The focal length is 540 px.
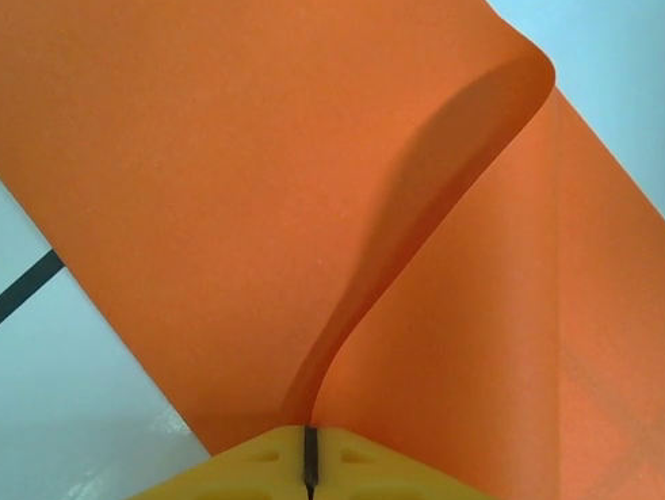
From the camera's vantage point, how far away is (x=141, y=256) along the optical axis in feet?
0.32

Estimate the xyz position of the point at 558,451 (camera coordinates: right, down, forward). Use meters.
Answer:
(0.041, 0.037, 0.098)

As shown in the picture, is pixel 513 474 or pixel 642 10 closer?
pixel 513 474

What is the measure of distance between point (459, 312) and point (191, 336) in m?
0.05

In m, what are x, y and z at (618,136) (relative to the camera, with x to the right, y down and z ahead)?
(0.056, -0.023, 0.109)

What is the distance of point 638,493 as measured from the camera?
0.10 metres

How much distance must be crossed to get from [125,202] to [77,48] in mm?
31

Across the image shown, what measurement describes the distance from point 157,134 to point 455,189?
0.188 ft

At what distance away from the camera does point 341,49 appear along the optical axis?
0.344 feet

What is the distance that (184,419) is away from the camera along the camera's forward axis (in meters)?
0.09

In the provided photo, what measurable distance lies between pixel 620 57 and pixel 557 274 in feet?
0.15

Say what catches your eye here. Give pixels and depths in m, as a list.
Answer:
- paper (213,176): 0.099 m

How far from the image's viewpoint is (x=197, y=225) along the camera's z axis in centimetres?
9.8

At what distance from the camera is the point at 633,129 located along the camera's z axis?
0.11m

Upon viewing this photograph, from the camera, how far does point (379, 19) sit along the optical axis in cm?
10.6

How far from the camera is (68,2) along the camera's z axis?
0.328 ft
